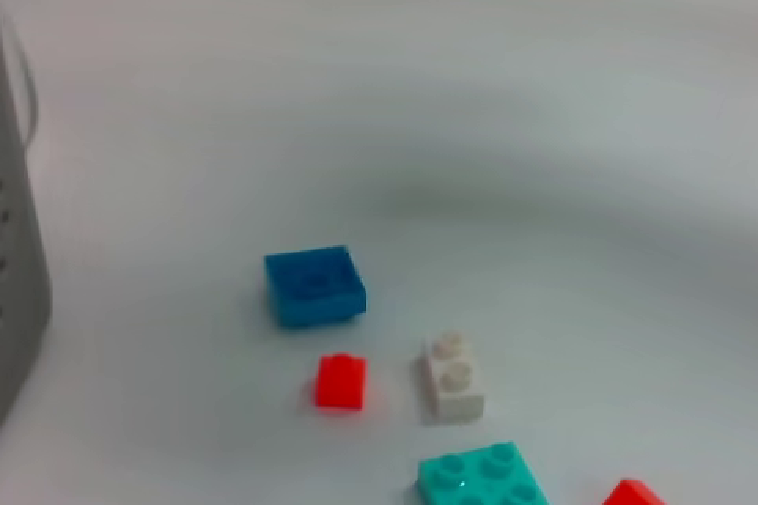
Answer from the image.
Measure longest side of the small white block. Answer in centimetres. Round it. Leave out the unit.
3
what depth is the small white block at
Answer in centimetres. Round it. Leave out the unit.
31
